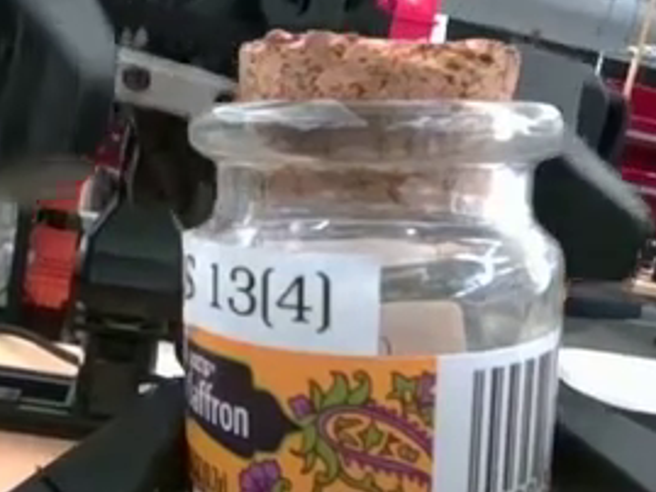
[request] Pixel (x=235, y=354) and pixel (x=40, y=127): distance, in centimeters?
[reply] The real-world distance between pixel (x=235, y=354) and pixel (x=40, y=127) is approximately 4.9 centimeters.
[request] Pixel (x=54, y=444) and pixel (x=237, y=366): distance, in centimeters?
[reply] The real-world distance between pixel (x=54, y=444) and pixel (x=237, y=366) is approximately 53.7 centimeters.
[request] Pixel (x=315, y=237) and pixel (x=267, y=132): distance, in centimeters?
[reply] The real-world distance between pixel (x=315, y=237) and pixel (x=267, y=132) is approximately 1.2 centimeters.
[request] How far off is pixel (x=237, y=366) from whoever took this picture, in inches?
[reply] The estimated depth of pixel (x=237, y=366) from the camera is 3.2 inches.
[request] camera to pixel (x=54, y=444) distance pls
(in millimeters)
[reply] In camera coordinates, pixel (x=54, y=444) has a depth of 565 millimeters.
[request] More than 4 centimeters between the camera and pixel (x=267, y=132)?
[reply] Yes.
